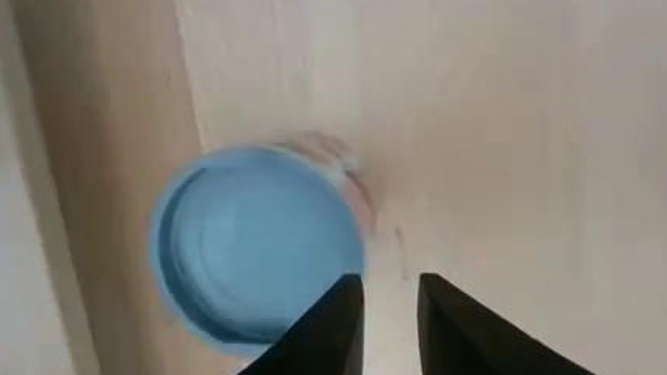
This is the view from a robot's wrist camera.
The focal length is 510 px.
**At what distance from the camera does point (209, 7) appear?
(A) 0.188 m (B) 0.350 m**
A

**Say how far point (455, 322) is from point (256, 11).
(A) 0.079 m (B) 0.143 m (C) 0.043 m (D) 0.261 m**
B

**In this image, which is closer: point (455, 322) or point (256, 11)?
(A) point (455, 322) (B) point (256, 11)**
A

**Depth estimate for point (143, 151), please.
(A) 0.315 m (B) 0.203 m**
B

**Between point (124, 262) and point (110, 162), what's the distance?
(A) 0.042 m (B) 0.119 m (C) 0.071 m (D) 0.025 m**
A

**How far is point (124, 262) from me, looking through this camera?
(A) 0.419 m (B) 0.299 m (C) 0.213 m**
C

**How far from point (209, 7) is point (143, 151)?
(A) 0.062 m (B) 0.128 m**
A

